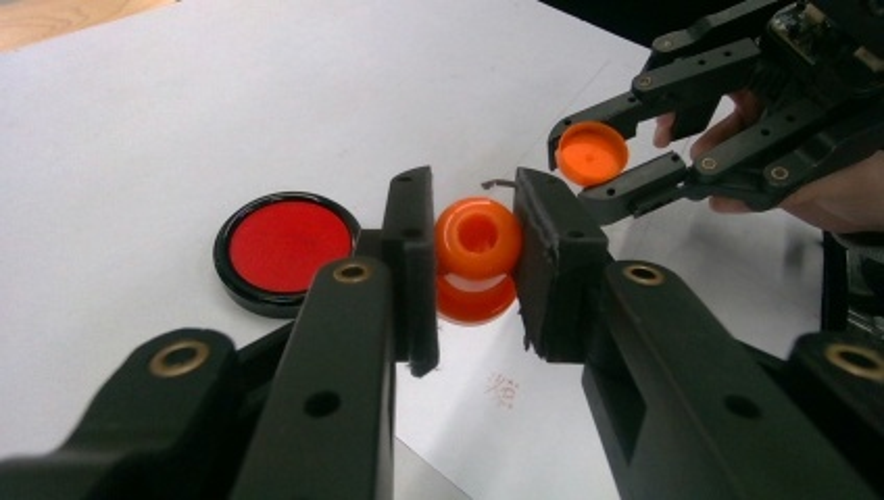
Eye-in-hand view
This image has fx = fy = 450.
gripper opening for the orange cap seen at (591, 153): 2.7 centimetres.
